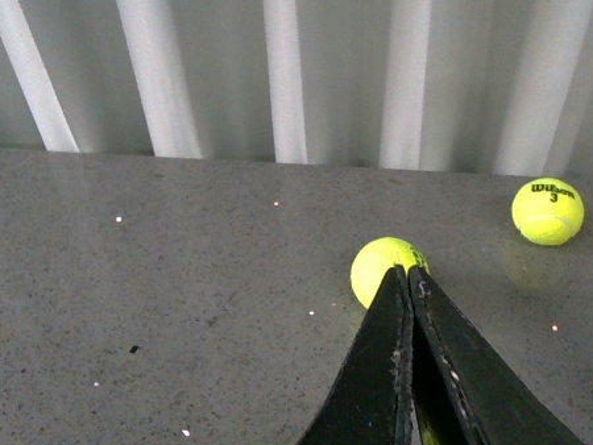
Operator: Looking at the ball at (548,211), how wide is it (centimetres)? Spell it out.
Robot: Seven centimetres.
